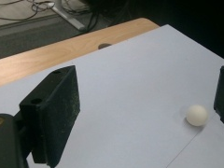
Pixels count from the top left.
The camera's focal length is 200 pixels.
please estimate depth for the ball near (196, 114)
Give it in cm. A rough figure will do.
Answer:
about 38 cm
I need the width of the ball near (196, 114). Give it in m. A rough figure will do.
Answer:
about 0.04 m
